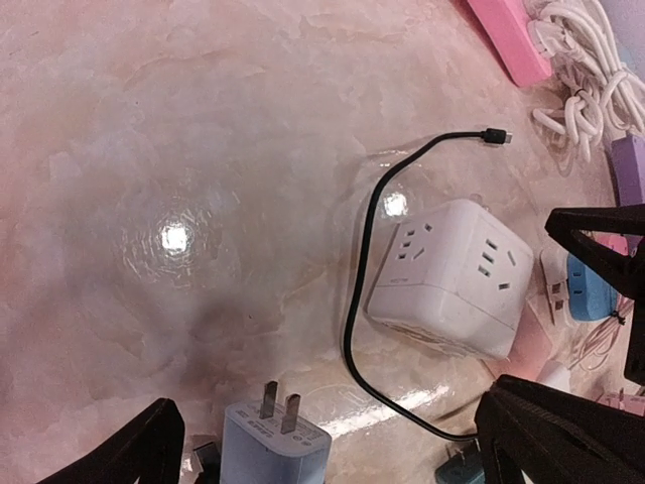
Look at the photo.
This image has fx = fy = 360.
range to the plug located at (272, 446) from gripper tips (cm):
2.9
fingertip distance (the white cube socket located at (450, 286)) (cm):
6.9
